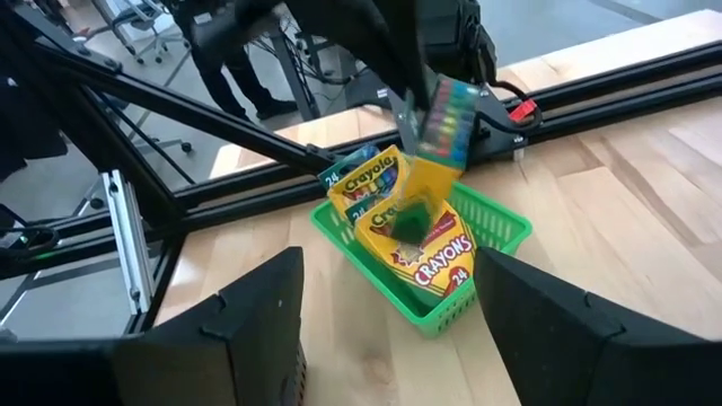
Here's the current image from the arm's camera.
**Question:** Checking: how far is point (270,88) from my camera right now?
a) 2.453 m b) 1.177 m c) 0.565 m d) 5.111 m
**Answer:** a)

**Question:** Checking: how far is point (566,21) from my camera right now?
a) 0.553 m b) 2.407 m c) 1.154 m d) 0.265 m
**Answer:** b)

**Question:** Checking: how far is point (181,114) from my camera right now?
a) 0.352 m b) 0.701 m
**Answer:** a)

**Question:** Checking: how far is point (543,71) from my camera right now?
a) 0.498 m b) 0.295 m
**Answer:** a)

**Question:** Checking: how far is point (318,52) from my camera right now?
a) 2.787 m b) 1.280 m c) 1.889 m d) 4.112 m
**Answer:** a)

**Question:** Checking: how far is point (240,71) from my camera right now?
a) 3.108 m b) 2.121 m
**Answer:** b)

